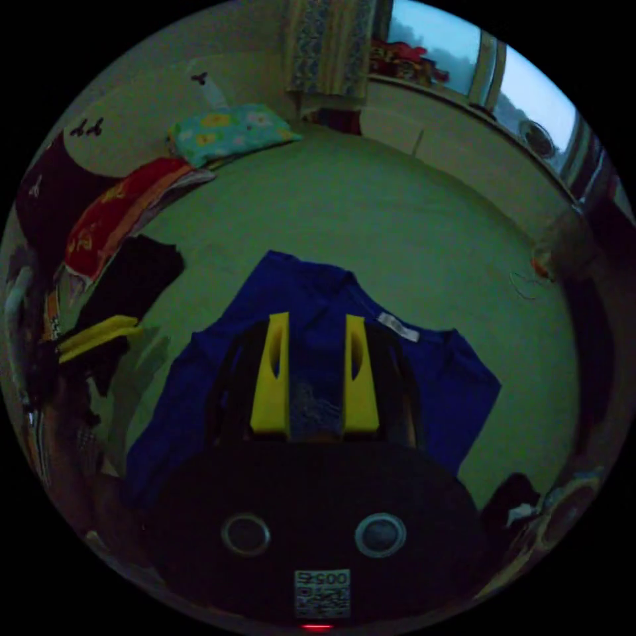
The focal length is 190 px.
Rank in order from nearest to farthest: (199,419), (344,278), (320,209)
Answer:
(199,419), (344,278), (320,209)

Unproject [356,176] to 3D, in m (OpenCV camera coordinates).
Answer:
(0.229, -0.861, 0.891)

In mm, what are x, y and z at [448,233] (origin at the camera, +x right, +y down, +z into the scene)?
(638, -435, 718)

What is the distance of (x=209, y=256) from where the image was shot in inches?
22.04

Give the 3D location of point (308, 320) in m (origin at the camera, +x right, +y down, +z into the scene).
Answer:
(-0.023, -0.007, 0.449)

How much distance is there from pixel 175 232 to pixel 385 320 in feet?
2.98

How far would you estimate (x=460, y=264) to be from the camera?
24.62 inches

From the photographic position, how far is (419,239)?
2.169ft

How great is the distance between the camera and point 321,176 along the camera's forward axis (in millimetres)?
859

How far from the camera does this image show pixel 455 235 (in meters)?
0.72

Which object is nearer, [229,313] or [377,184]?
[229,313]

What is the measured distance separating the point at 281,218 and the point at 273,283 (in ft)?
1.11

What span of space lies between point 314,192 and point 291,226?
0.30 meters

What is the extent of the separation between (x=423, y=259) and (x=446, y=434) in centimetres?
57.8

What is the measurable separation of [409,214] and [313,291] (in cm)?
67.7

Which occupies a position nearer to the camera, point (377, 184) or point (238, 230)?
point (238, 230)

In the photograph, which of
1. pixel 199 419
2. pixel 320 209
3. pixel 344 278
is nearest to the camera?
pixel 199 419

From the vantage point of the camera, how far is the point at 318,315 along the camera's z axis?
1.504 ft

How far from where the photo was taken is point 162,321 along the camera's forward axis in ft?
1.48

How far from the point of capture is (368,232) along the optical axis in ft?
2.12

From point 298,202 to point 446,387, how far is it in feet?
2.84

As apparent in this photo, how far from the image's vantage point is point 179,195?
30.48 inches

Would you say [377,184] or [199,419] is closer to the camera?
[199,419]
